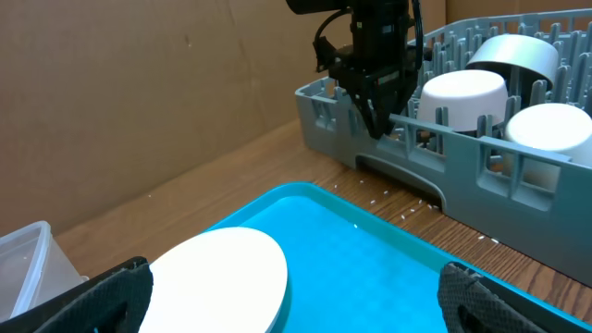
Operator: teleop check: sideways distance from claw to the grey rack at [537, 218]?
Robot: right by 20.9 cm
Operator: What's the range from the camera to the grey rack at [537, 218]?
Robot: 25.7 cm
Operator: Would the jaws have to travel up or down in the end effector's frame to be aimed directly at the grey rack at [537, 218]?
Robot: down
